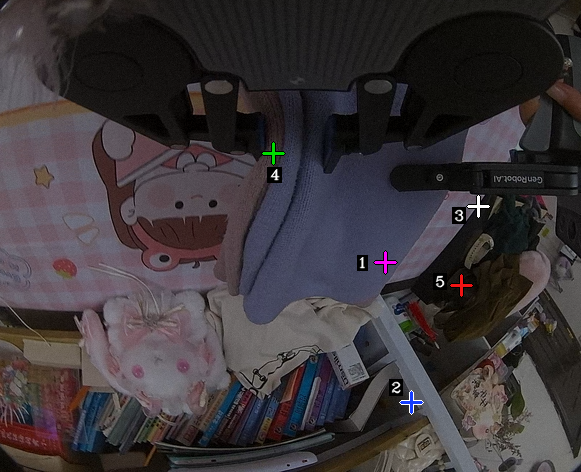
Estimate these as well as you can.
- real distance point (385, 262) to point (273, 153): 13.2cm
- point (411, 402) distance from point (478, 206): 45.8cm
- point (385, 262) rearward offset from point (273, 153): 8.8cm
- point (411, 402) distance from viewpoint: 43.8cm
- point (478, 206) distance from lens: 53.1cm
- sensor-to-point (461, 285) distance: 58.8cm
